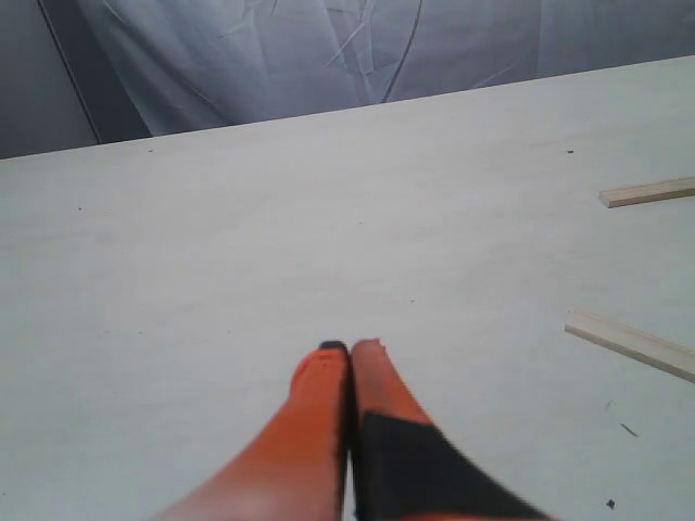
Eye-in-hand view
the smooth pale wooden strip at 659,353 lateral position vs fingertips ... right: 18.3 cm
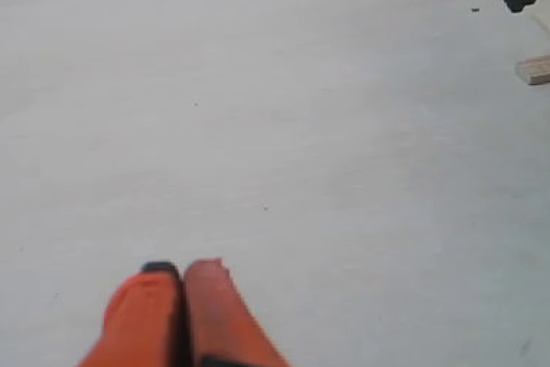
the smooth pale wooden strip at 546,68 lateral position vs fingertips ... right: 22.8 cm
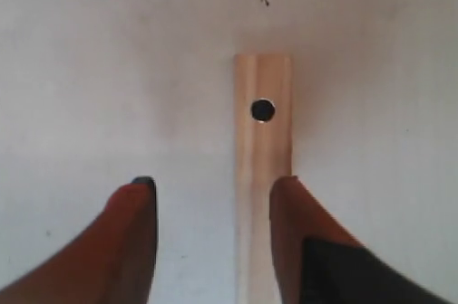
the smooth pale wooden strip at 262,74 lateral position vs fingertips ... right: 1.4 cm
